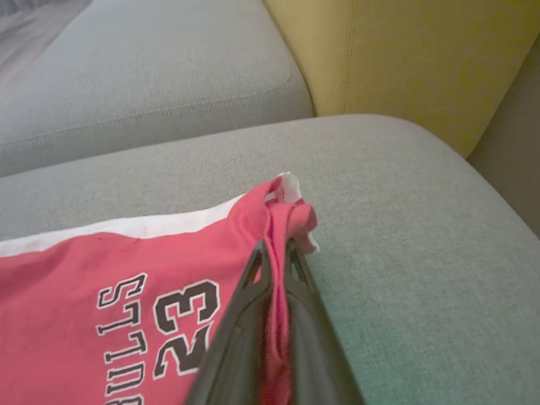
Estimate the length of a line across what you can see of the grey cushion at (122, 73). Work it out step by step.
True size ≈ 49.9 cm
Endpoints: (5, 96), (284, 42)
Size in pixels = sqrt((284 - 5)^2 + (96 - 42)^2) = 284 px
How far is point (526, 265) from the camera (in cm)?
18.7
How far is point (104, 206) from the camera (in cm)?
22.9
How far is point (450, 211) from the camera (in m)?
0.213
